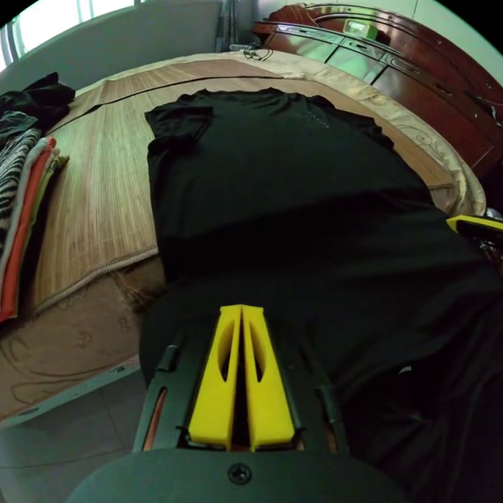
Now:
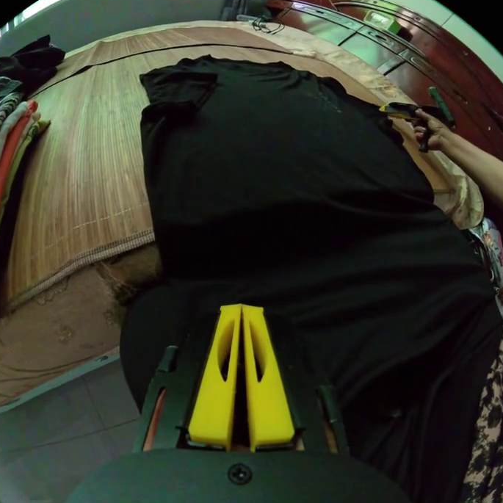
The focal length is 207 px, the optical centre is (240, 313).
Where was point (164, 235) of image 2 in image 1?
[166, 248]
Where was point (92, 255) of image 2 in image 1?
[108, 265]
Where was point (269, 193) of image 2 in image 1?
[262, 206]
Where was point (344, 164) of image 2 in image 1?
[333, 173]
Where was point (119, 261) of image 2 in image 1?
[131, 270]
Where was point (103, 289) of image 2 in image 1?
[118, 296]
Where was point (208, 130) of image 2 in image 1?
[207, 157]
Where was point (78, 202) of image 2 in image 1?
[97, 224]
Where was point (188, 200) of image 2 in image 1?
[190, 218]
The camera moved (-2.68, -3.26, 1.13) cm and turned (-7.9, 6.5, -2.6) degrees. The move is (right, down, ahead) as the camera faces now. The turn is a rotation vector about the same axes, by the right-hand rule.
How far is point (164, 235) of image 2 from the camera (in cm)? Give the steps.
In image 1: (166, 248)
Lens distortion: too large to triangulate
Depth ~ 19.6 cm
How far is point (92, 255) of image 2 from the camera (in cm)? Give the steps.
In image 1: (108, 265)
Lens distortion: too large to triangulate
Depth ~ 17.5 cm
